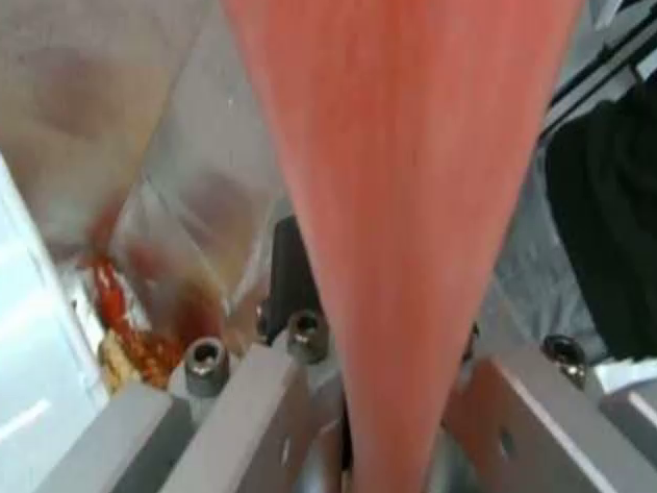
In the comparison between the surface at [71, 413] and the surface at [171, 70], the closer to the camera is the surface at [71, 413].
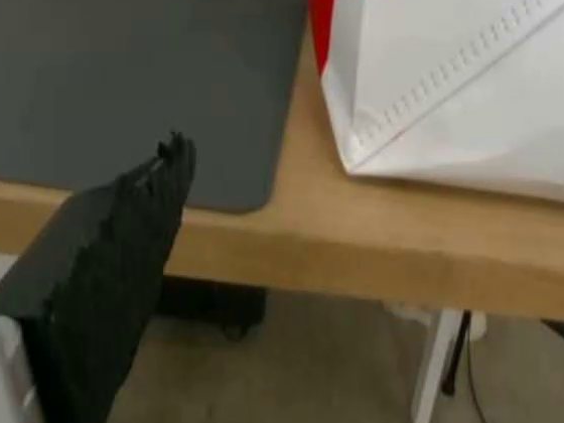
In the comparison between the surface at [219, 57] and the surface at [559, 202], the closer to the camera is the surface at [559, 202].
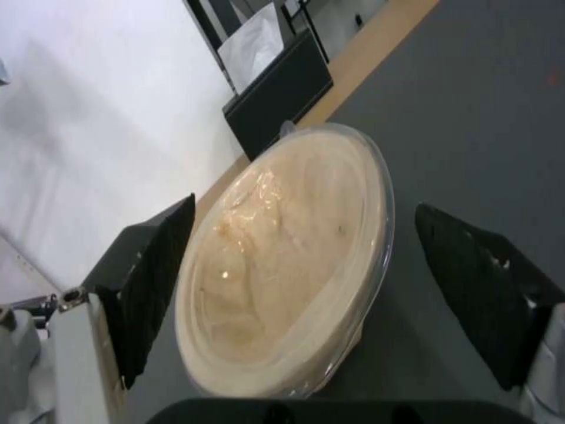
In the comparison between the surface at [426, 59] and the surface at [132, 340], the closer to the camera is the surface at [132, 340].
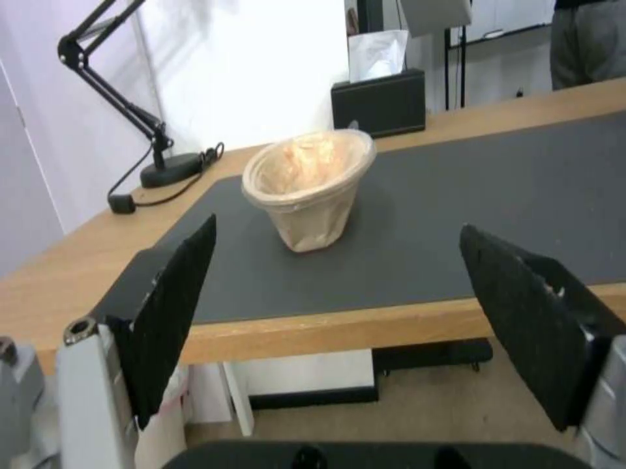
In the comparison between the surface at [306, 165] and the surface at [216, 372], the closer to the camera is the surface at [306, 165].
